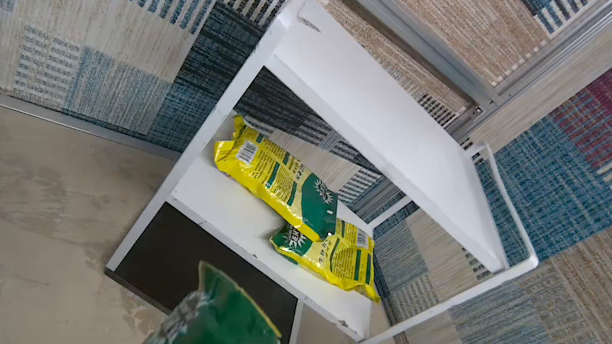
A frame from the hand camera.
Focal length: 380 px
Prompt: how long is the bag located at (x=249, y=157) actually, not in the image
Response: My estimate is 16 cm.

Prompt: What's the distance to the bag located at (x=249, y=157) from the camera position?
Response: Its depth is about 43 cm.

